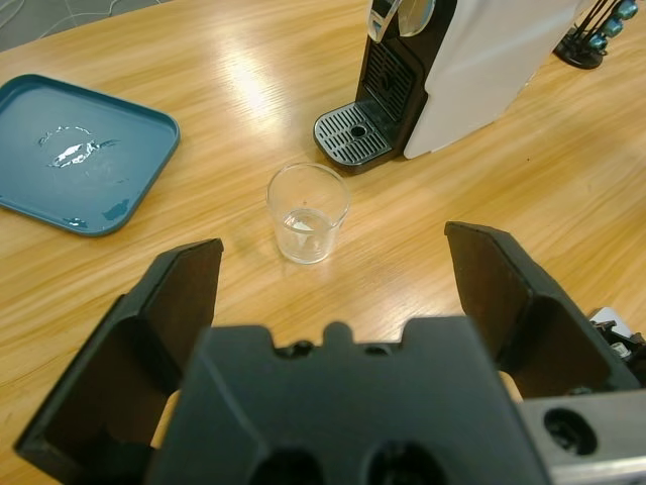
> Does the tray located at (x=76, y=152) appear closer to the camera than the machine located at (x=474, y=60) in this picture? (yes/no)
no
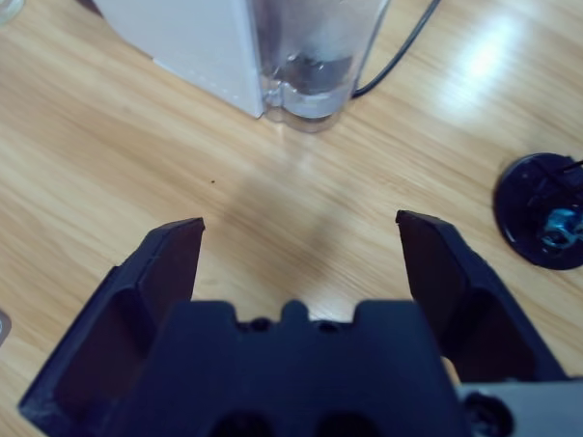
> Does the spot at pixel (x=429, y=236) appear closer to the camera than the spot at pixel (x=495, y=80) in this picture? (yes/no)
yes
